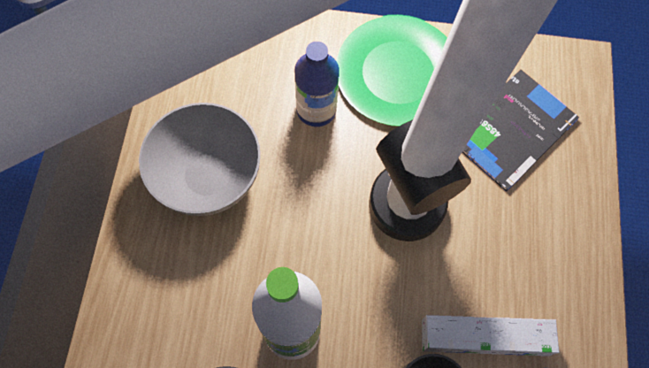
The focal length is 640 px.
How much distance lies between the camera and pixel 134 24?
326 mm

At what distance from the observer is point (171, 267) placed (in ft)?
2.957

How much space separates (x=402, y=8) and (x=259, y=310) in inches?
57.77

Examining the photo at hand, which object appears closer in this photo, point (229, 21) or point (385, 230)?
point (229, 21)

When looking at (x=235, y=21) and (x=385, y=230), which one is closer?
(x=235, y=21)

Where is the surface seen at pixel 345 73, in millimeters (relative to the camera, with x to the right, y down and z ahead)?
(33, -172, 1002)

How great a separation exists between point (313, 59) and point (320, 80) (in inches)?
1.56

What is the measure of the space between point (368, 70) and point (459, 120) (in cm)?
41.6

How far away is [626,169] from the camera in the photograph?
5.798ft

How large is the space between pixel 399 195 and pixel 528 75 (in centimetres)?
33.9

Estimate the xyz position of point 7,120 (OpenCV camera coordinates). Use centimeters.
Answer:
(-16.3, -3.3, 33.4)

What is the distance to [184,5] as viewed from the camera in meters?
0.325

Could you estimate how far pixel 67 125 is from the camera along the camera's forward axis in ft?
1.139

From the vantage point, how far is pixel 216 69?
101.6 cm

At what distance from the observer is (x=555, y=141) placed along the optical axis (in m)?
0.970

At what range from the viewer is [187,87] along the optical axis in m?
1.003

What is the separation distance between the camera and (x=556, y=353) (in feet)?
2.737

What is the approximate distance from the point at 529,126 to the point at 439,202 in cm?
26.8

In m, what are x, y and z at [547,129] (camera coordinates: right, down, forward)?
(0.342, -0.083, 0.976)

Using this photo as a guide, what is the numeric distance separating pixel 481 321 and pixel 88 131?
1.859 ft
